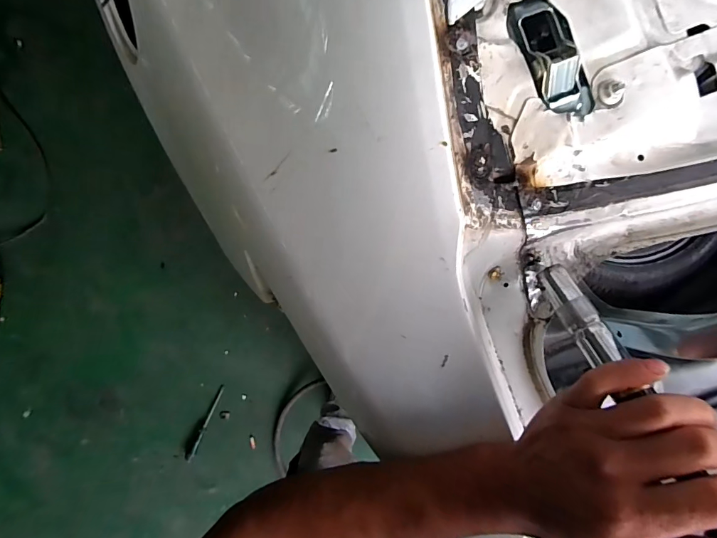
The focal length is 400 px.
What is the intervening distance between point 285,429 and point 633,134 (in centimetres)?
134.2

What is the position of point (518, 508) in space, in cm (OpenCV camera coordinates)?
(10.5, 15.7, 26.0)

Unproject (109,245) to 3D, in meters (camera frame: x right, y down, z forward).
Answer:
(-0.881, -0.082, 1.398)

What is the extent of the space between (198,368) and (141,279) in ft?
1.235

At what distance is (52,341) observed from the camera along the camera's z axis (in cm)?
144.9

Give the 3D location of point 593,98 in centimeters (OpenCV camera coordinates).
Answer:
(15.7, -11.4, 26.4)

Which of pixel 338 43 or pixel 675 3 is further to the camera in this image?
pixel 675 3

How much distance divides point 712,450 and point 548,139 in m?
0.195

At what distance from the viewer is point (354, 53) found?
0.242m

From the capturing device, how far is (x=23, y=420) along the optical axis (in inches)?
57.71

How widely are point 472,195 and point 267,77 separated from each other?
169 millimetres

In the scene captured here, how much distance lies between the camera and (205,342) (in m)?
1.382

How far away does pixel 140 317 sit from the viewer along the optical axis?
4.613ft

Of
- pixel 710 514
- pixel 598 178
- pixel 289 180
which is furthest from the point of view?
pixel 289 180

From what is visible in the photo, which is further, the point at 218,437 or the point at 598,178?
the point at 218,437

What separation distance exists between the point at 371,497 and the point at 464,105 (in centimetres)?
29.2

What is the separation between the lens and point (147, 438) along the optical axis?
4.624ft

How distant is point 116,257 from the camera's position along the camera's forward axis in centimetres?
140.1

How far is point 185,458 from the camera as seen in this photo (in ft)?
4.528

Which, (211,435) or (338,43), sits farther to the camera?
(211,435)

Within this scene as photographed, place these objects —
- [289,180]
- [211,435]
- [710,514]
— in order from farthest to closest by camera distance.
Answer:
[211,435] > [289,180] > [710,514]

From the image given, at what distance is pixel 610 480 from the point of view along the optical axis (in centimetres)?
21.8
